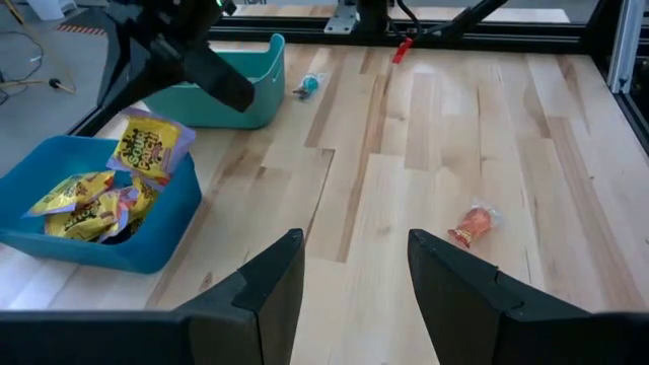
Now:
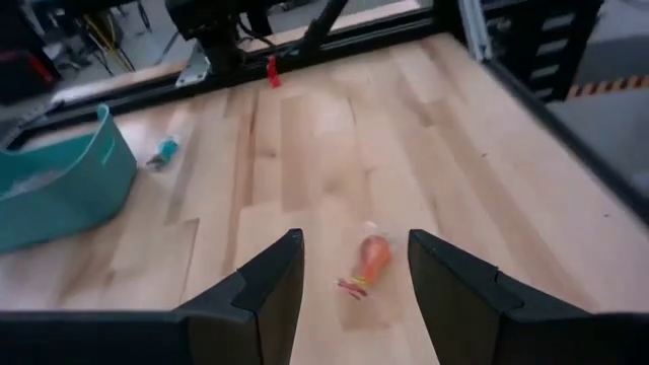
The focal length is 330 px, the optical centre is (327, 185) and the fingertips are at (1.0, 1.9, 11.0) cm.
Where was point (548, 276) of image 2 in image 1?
[617, 277]
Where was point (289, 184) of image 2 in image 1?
[413, 146]
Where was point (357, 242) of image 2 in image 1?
[466, 208]
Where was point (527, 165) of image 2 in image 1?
[630, 198]
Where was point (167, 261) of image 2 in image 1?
[307, 174]
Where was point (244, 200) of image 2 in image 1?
[373, 147]
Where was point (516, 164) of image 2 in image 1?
[621, 196]
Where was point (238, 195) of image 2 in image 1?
[368, 141]
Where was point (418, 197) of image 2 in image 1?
[522, 194]
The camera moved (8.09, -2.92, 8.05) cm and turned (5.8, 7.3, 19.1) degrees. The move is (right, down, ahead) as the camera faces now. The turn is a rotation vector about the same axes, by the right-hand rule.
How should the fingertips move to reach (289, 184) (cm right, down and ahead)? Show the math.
Same point in image 1: (413, 146)
Lens distortion: small
Without the rotation = (413, 146) rotated by (-5.8, -7.3, -19.1) degrees = (358, 161)
Disparity in x = 358 - 289 = 69 px
Pixels from centre = 358 - 327 = 31 px
Depth = (focal length * move right - pixels from centre * move ahead) / disparity = (330 * 8.09 - 31 * 8.05) / 69 = (2669.7 - 249.55) / 69 = 2420.15 / 69 = 35.1 cm
Right of the camera = (x - centre x) * depth / focal length = (289 - 327) * 35.1 / 330 = -4.0 cm
Down from the camera = (y - centre y) * depth / focal length = (184 - 185) * 35.1 / 330 = -0.1 cm
Offset = (right, down, depth) - fingertips = (-4.0, -0.1, 35.1) - (1.0, 1.9, 11.0) = (-5.0, -2.0, 24.1) cm
Between the fingers? no
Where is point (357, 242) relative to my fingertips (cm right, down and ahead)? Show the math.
Same point in image 1: (466, 208)
Lens distortion: small
Without the rotation = (466, 208) rotated by (-5.8, -7.3, -19.1) degrees = (425, 201)
Disparity in x = 425 - 357 = 68 px
Pixels from centre = 425 - 327 = 98 px
Depth = (focal length * move right - pixels from centre * move ahead) / disparity = (330 * 8.09 - 98 * 8.05) / 68 = (2669.7 - 788.9) / 68 = 1880.8 / 68 = 27.7 cm
Right of the camera = (x - centre x) * depth / focal length = (357 - 327) * 27.7 / 330 = 2.5 cm
Down from the camera = (y - centre y) * depth / focal length = (242 - 185) * 27.7 / 330 = 4.8 cm
Offset = (right, down, depth) - fingertips = (2.5, 4.8, 27.7) - (1.0, 1.9, 11.0) = (1.5, 2.9, 16.7) cm
Between the fingers? no
